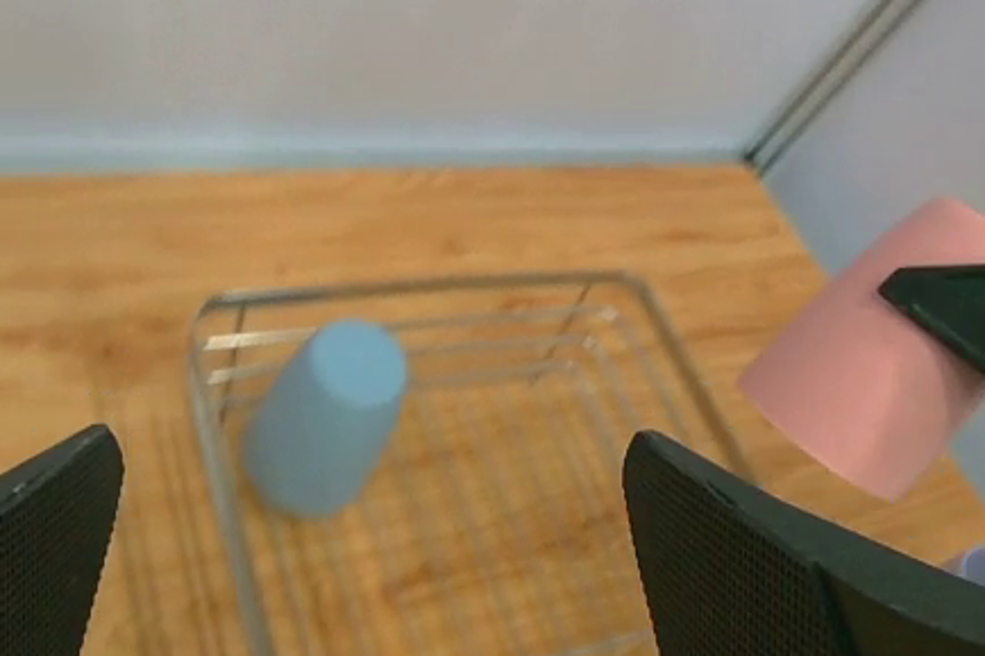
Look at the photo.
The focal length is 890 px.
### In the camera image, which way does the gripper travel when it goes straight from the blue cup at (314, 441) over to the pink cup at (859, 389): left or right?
right

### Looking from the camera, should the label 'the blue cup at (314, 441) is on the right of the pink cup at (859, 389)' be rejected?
yes

